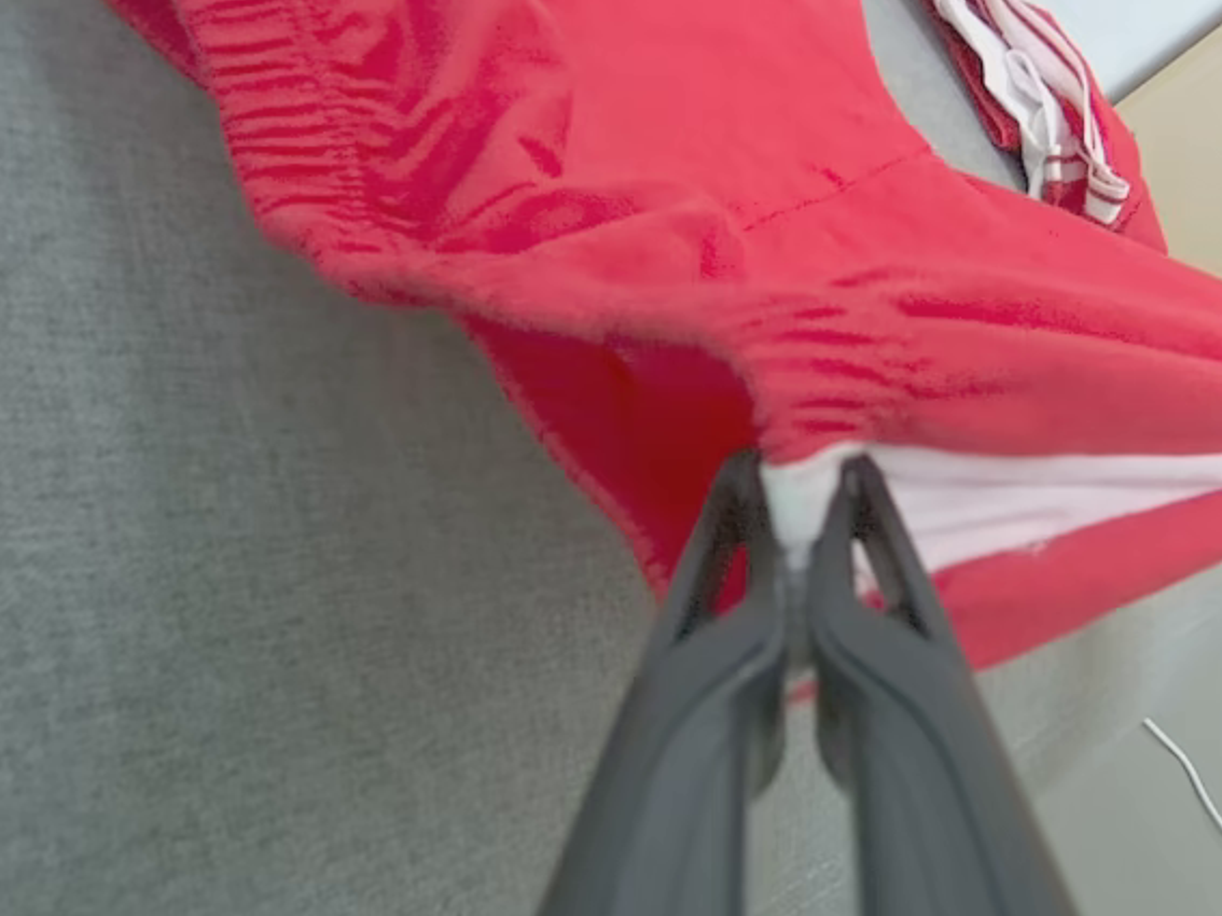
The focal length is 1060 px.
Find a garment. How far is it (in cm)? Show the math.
Pixel: (1035, 87)
Endpoints: (980, 112), (1080, 53)
Apparent span = √((1080 − 980)² + (112 − 53)²) = 116 px
Physical span ≈ 5.6 cm
Distance = focal length × physical span / apparent span = 1060 × 5.6 / 116 = 51.2 cm
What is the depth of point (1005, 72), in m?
0.488
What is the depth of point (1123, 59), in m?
1.404
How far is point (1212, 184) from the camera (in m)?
1.290
